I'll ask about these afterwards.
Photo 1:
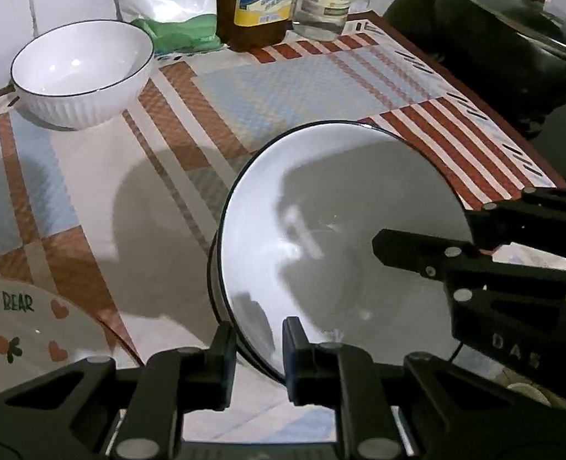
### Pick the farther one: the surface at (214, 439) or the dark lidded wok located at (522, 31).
dark lidded wok located at (522, 31)

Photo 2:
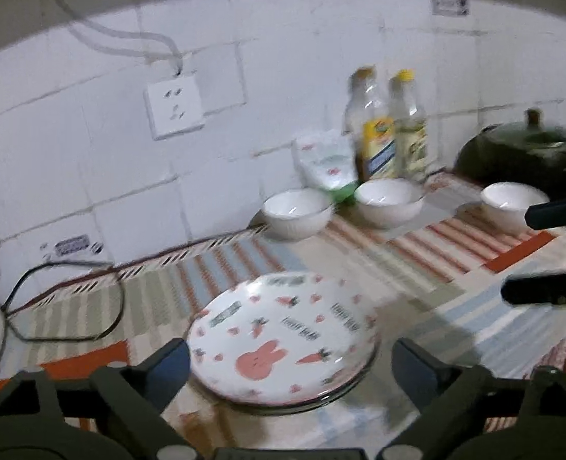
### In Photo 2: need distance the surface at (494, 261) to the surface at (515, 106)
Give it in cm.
66

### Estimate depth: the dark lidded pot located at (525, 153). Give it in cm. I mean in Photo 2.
65

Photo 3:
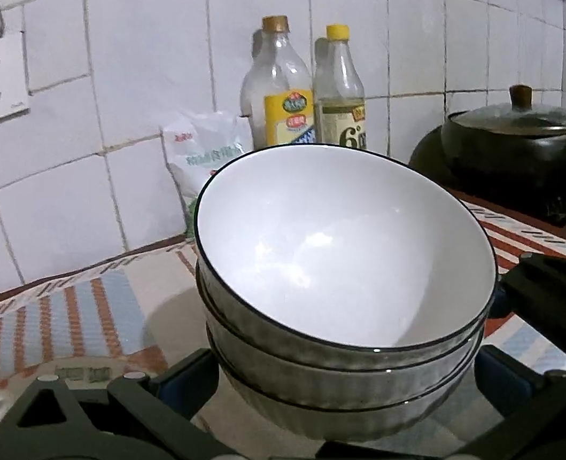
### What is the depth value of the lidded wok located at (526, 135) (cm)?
47

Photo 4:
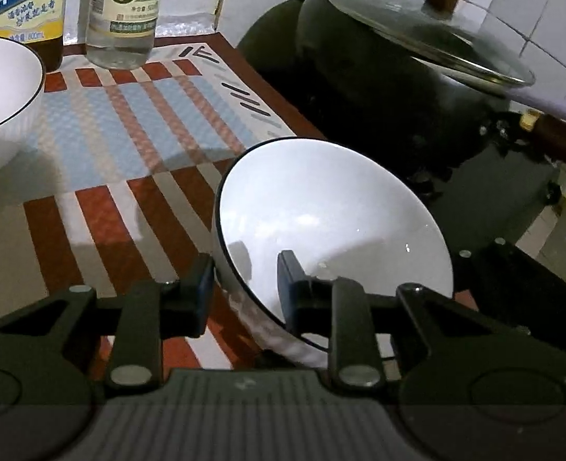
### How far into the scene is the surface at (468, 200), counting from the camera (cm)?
46

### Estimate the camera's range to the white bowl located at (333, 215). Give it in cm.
21

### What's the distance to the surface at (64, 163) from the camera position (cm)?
21

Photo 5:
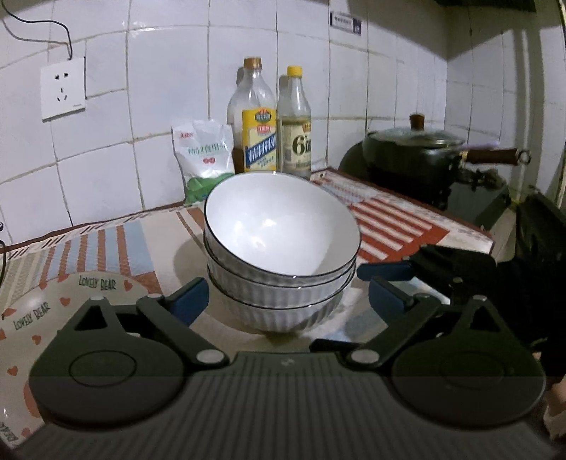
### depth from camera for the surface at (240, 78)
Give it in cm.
46

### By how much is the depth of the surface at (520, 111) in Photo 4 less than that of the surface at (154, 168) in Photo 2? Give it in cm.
33

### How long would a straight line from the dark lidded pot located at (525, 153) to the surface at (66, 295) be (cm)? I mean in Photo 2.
90

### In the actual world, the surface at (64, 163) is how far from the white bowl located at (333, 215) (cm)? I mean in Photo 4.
17

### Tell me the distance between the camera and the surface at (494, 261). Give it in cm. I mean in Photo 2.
51

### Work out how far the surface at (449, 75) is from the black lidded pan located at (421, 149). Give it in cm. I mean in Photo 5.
78

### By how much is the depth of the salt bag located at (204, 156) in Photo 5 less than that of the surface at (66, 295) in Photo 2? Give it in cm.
13

